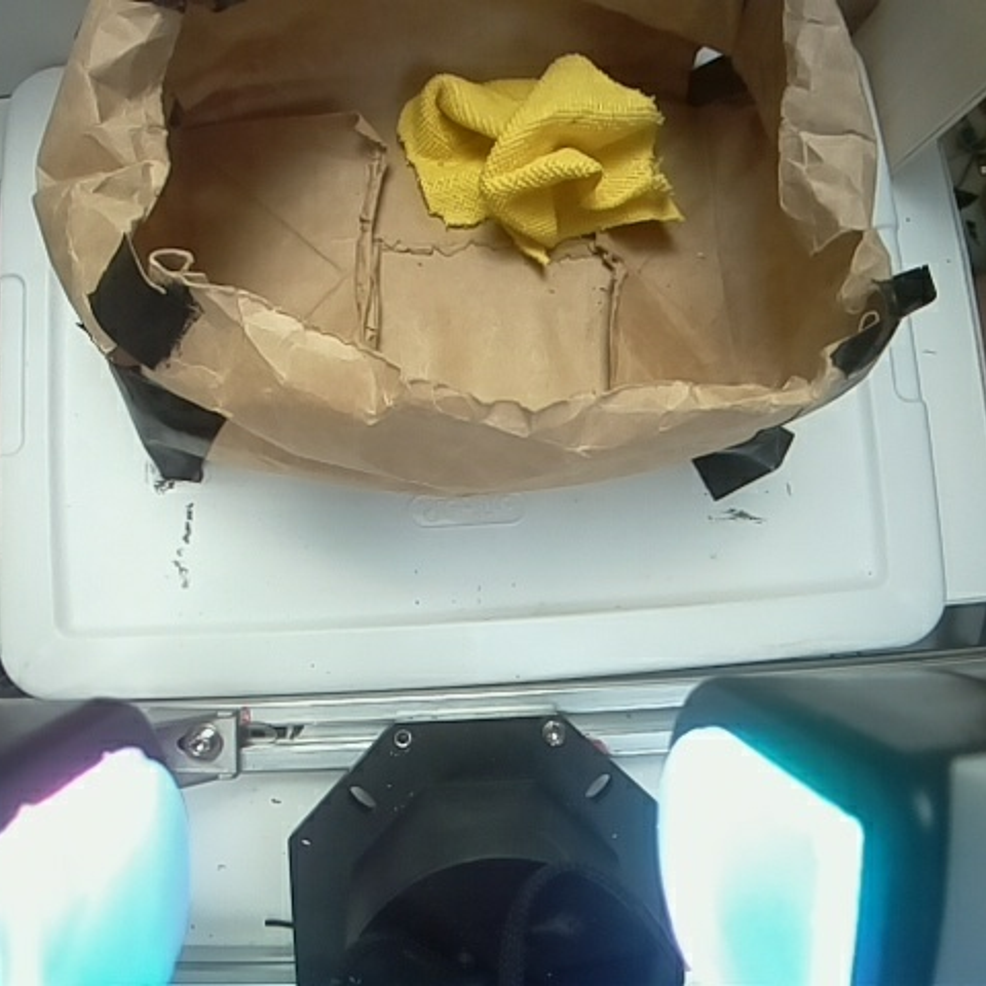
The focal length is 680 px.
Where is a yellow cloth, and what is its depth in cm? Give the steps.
Position in the image: (549, 155)
Endpoints: (420, 182), (654, 137)
Apparent span = sqrt((654 - 420)^2 + (182 - 137)^2) = 238 px
Real span ≈ 9.8 cm
Distance from the camera = focal length * real span / apparent span = 680 * 9.8 / 238 = 28.0 cm
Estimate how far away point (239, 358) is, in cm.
17.5
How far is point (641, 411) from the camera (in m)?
0.161
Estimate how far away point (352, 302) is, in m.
0.294
